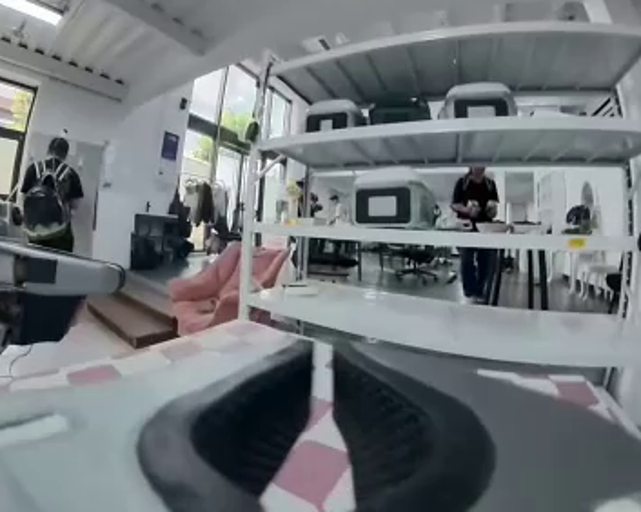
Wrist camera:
pixel x=400, y=316 distance from viewpoint ... 4 ft
pixel x=102, y=171 distance from viewpoint ... 10 ft
pixel x=402, y=128 distance from viewpoint ... 3 ft
pixel x=296, y=295 distance from viewpoint ... 5 ft
pixel x=126, y=51 distance from viewpoint ... 8 ft
pixel x=244, y=296 distance from viewpoint ... 5 ft
